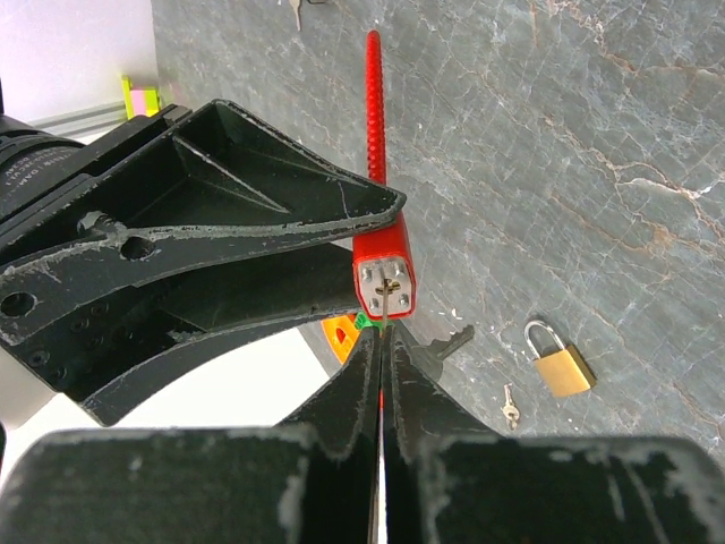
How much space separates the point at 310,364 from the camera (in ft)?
2.54

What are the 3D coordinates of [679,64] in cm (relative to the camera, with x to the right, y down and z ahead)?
(14.0, -9.2, 20.7)

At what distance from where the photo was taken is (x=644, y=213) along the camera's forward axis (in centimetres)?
24.8

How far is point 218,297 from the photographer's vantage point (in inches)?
7.40

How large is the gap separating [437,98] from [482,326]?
183 mm

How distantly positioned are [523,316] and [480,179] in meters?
0.10

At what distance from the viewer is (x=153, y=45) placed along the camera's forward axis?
30.99 inches

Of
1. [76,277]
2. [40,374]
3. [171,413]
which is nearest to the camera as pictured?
[76,277]

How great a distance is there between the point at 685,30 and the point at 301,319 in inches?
7.93

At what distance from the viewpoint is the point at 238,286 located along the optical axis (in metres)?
0.19

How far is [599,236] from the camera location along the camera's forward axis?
0.28 m

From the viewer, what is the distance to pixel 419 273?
17.21 inches

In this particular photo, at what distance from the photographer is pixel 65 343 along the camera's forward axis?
0.17m

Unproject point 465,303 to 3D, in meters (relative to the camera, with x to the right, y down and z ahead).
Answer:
(0.086, 0.026, 0.403)

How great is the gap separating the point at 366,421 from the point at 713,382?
264mm

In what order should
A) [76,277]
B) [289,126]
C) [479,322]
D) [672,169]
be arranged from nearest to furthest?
[76,277] → [672,169] → [479,322] → [289,126]

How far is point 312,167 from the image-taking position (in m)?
0.17

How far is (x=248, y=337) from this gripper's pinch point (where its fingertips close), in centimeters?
6.1

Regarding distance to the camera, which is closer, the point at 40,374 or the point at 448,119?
the point at 40,374

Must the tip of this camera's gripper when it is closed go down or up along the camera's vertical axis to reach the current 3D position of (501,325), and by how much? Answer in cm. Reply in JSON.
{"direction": "down", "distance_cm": 2.3}

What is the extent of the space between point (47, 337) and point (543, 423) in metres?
0.35

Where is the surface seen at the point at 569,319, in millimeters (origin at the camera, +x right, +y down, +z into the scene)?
(138, 31, 319)

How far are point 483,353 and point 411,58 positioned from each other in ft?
0.78

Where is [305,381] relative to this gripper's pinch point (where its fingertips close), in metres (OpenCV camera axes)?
(-0.093, 0.149, 0.610)

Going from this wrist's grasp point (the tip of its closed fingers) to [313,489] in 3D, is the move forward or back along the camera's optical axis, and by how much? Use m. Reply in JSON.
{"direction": "back", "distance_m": 0.113}

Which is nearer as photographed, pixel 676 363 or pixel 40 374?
pixel 40 374

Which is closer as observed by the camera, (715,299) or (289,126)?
(715,299)
